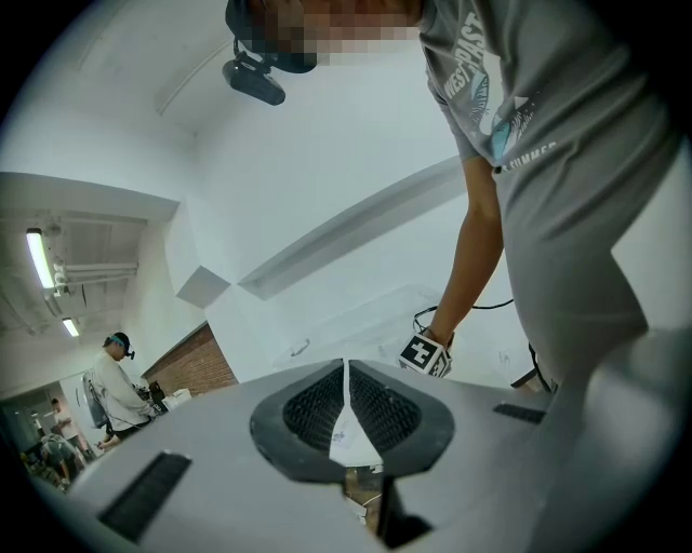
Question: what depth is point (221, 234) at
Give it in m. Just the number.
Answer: 0.833

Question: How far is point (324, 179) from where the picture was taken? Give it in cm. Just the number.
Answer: 65.9

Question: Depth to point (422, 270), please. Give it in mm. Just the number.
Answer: 736

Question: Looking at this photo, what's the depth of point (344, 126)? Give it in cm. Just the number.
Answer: 59.6

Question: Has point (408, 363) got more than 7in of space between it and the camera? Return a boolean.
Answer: true

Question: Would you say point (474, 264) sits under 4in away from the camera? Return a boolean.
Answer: false

